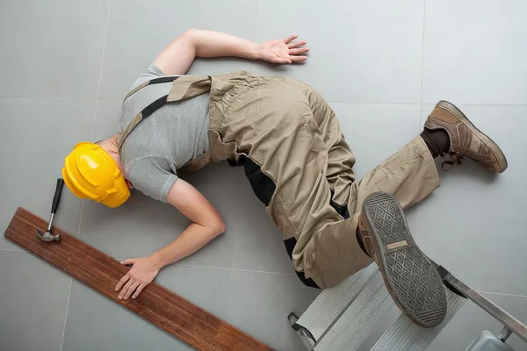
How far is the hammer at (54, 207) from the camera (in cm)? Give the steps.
Edges: (58, 178), (53, 241)
True size across the line of sight ≈ 20.3 cm
Size in pixels = √((58 − 53)² + (241 − 178)²) = 63 px
Focal length ≈ 460 px
Depth = focal length × true size ÷ size in pixels = 460 × 20.3 ÷ 63 = 148.2 cm
